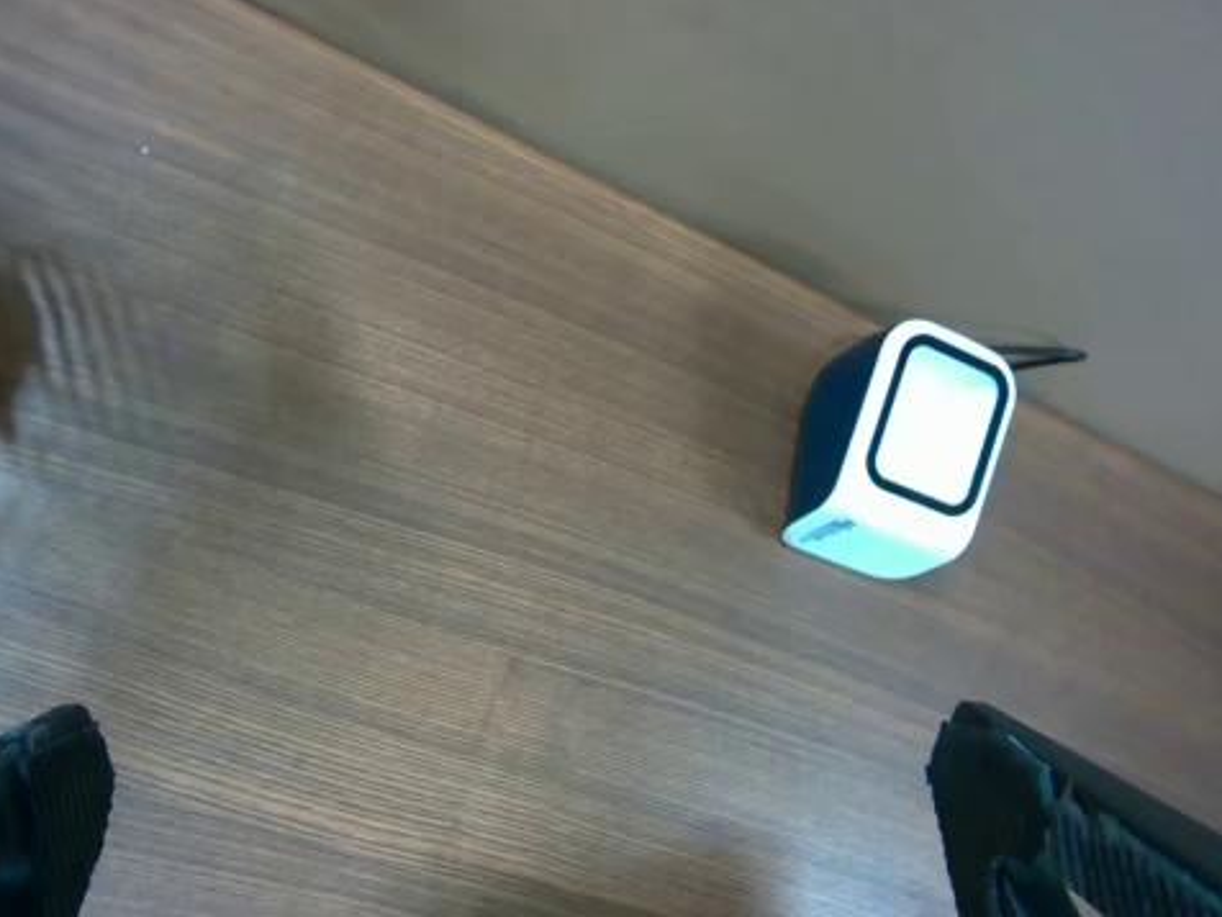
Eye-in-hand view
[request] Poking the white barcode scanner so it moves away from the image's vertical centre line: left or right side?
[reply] Left
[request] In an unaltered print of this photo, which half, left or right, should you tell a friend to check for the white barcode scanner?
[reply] Right
